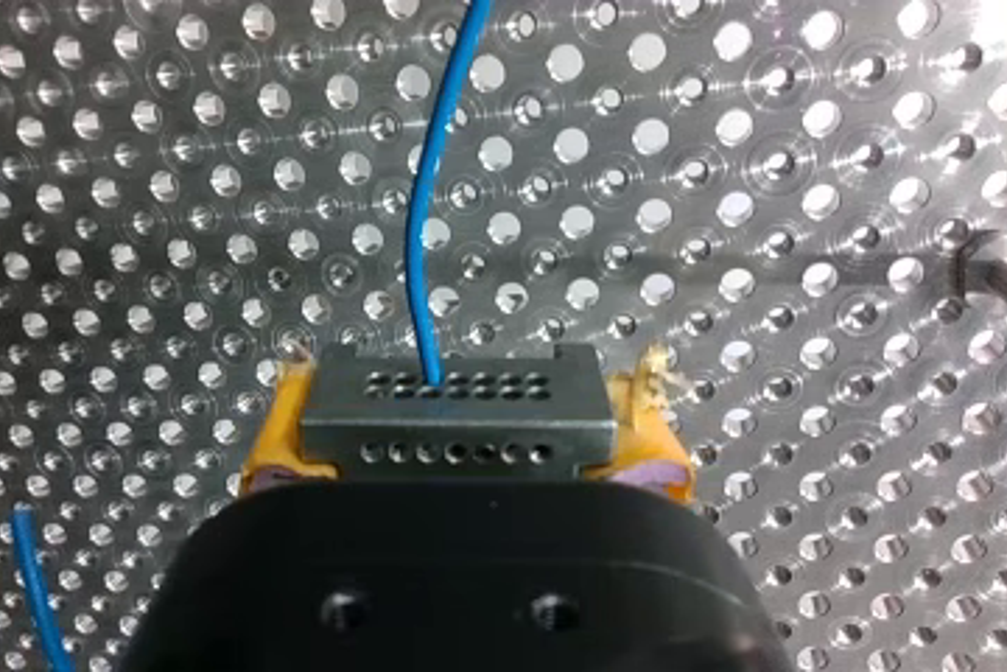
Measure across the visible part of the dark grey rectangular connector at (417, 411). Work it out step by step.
Physical span ~ 4.3 cm
Endpoints: (306, 411), (608, 411)
Span in the image = 608 - 306 = 302 px
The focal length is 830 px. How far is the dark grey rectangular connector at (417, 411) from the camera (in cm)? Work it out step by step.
Distance from the camera = focal length * physical span / span in the image = 830 * 4.3 / 302 = 11.8 cm
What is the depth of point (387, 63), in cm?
22.2
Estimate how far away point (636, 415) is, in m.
0.126
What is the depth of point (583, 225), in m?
0.225
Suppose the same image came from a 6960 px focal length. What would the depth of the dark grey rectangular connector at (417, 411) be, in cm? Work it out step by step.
Distance from the camera = focal length * physical span / span in the image = 6960 * 4.3 / 302 = 99.1 cm
